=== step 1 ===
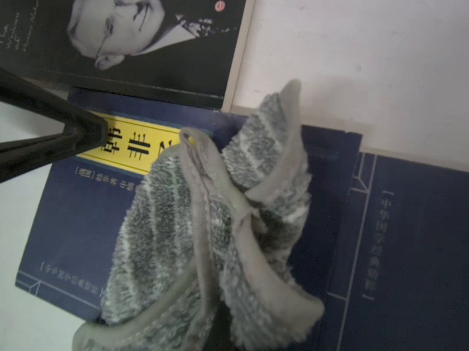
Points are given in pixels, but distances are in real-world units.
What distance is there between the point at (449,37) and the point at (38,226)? 10.4 inches
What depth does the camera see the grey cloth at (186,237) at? 3.8 inches
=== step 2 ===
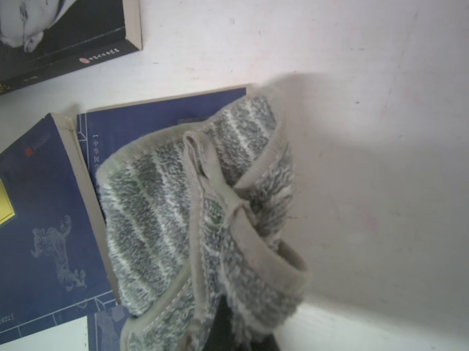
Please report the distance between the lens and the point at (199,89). 4.9 inches
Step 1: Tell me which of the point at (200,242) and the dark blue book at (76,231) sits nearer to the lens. the point at (200,242)
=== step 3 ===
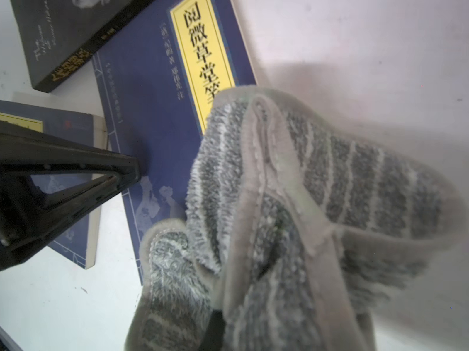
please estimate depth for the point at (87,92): 7.1 inches
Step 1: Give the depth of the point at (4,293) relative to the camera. 5.3 inches
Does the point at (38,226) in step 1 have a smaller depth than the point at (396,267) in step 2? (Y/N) N
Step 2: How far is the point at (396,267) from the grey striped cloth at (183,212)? 4.5 inches
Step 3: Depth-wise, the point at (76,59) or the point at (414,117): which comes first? the point at (414,117)
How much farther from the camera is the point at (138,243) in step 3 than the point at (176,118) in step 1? 1.6 inches
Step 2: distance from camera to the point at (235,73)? 4.7 inches
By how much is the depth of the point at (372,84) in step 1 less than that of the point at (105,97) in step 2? 1.6 inches
